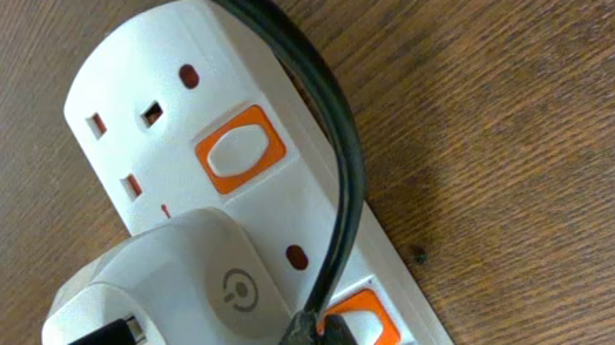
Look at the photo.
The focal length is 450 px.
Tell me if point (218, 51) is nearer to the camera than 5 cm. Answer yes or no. No
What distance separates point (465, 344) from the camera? Looks like 12 cm.
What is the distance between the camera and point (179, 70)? 12 cm or so.
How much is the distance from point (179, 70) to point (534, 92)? Just about 9 cm.
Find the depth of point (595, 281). Approximately 11 cm.
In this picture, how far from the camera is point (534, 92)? Around 10 cm.
